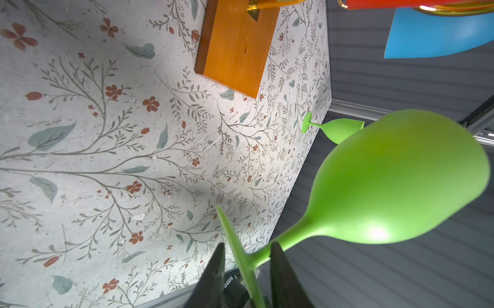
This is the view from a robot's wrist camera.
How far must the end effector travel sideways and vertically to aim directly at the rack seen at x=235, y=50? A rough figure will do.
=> 2 centimetres to the left, 10 centimetres up
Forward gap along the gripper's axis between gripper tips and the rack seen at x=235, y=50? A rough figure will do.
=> 20 centimetres
